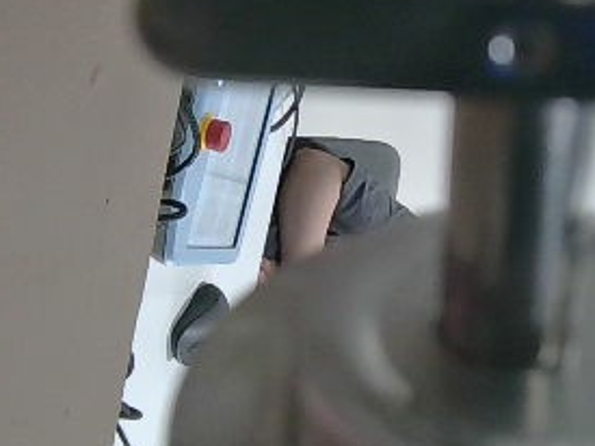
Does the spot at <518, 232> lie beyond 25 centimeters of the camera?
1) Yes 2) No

2)

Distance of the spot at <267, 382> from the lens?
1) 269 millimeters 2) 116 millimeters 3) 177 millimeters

2)

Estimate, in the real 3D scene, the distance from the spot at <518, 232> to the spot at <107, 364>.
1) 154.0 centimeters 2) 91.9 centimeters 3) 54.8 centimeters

3)

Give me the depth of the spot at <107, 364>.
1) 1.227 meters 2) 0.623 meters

2)

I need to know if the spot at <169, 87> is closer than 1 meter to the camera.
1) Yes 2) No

1)

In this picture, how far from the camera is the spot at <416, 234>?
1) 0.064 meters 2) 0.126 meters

2)

